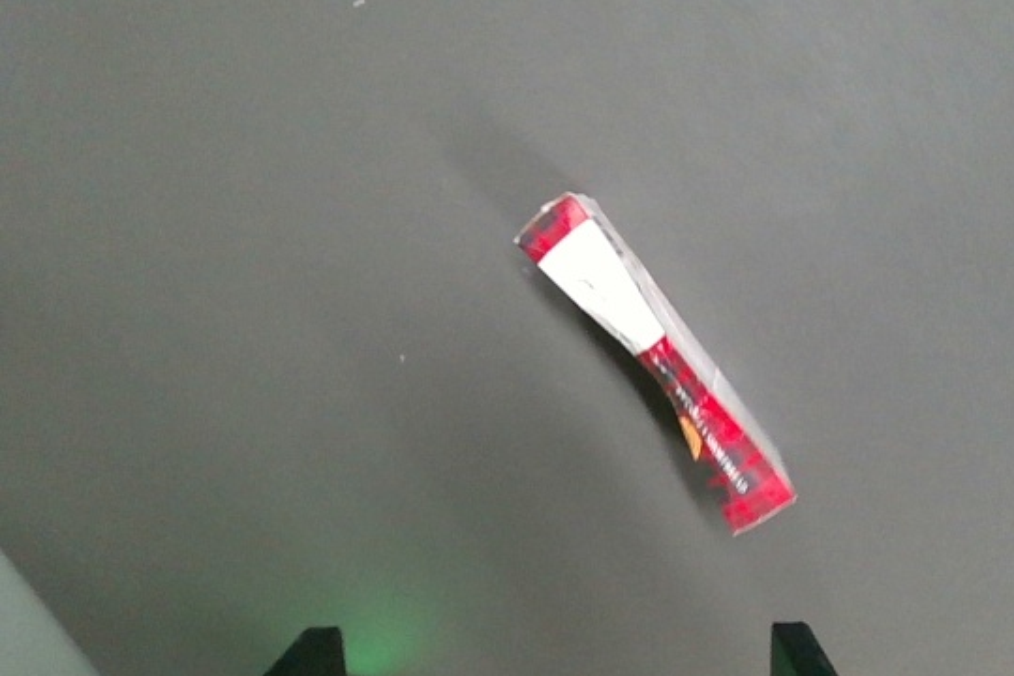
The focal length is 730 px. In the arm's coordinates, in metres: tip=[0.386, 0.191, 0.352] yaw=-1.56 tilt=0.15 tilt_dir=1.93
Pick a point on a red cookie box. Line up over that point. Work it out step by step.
Red cookie box: at (658, 361)
Where the gripper would land: (654, 365)
Gap right in the picture ~ 0.009 m
Gap up in the picture ~ 0.021 m
Picture right, in the arm's axes = (cos(yaw), sin(yaw)) = (cos(-1.56), sin(-1.56)) = (0.011, -1.000)
Picture up, in the arm's axes = (-sin(yaw), cos(yaw)) = (1.000, 0.011)
Move = gap right * picture right + gap up * picture up = 0.009 * (0.011, -1.000) + 0.021 * (1.000, 0.011) = (0.021, -0.009) m
Goal = tip + move = (0.386, 0.191) + (0.021, -0.009) = (0.407, 0.182) m
Distance to move = sqrt(0.021**2 + (-0.009)**2) = 0.023 m
Lined up before the move (within 0.02 m)? 0.023 >= 0.02, so no
